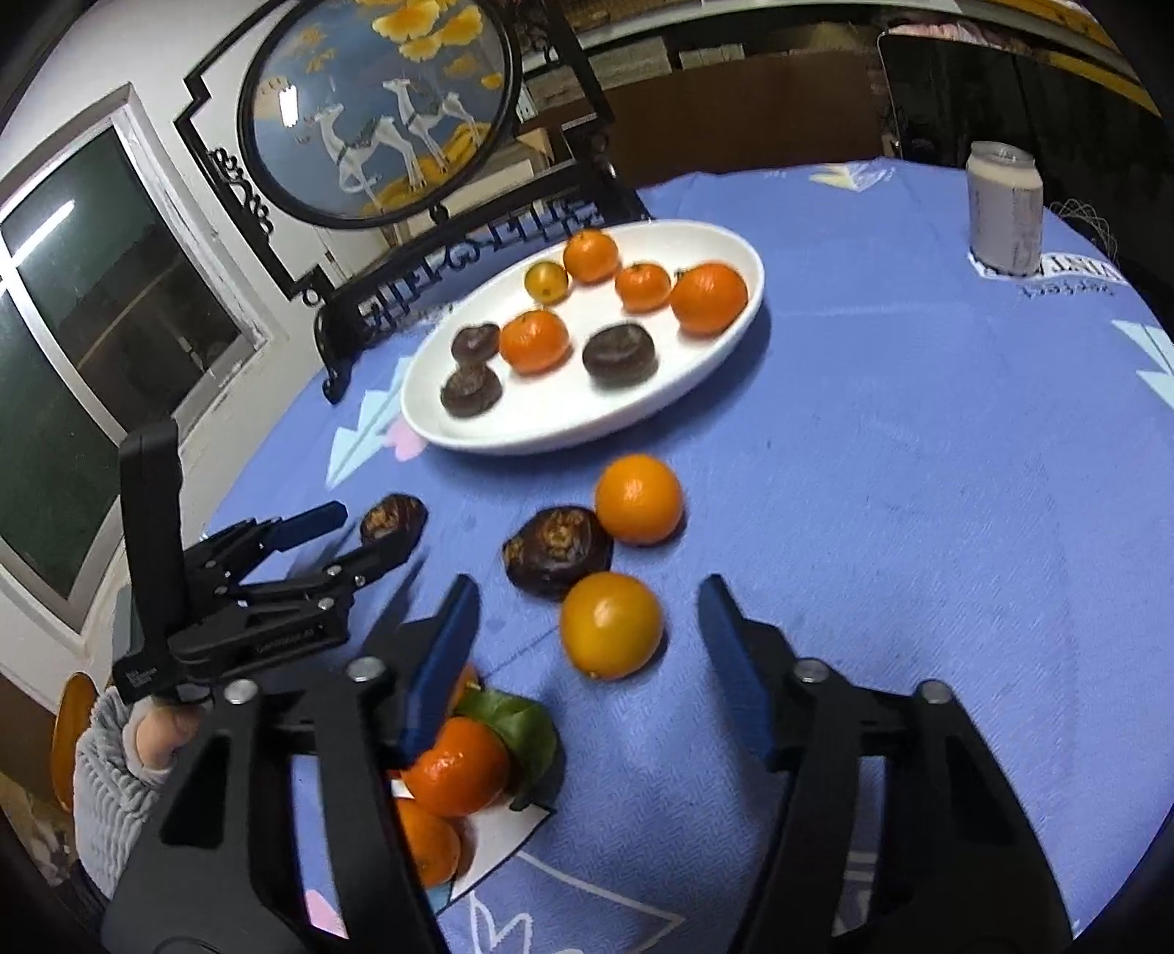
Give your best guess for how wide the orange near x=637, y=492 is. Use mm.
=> 35 mm
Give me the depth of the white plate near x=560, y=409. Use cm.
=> 26.0 cm
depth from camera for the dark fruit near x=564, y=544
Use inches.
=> 7.1 in
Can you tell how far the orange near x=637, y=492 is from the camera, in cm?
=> 17.2 cm
